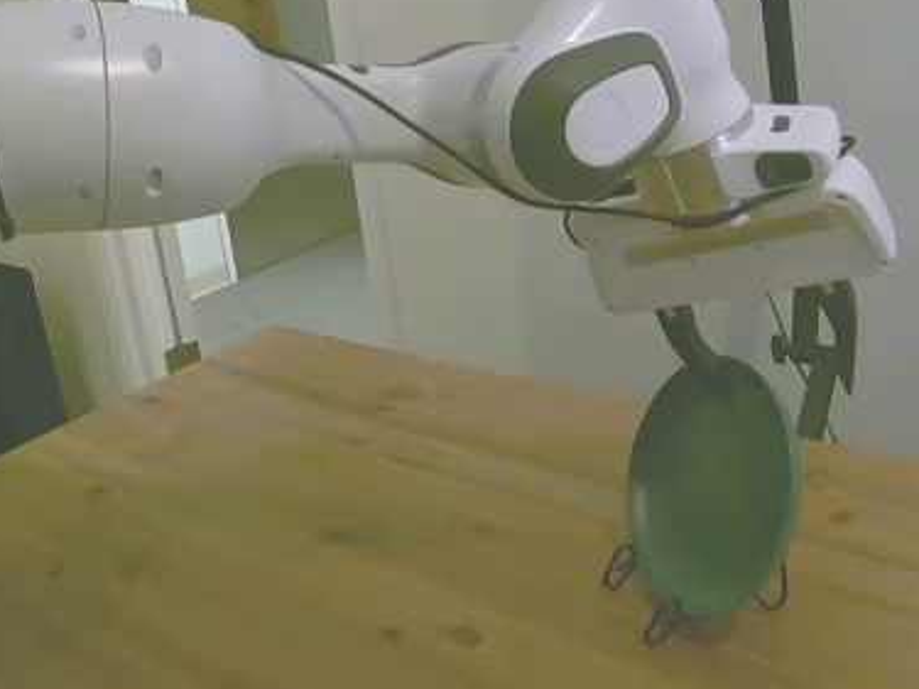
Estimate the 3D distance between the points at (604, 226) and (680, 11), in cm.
16.7
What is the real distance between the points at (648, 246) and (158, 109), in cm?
36.5
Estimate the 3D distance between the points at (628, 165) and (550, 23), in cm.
9.2
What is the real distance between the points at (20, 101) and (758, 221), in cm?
44.1
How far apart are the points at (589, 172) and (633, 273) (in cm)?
16.5
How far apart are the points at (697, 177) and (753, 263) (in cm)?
8.4
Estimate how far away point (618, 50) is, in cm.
52.8
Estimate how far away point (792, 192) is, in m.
0.582
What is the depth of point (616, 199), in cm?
66.4
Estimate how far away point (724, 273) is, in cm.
64.0
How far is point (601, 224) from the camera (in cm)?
66.2
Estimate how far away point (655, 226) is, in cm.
64.4
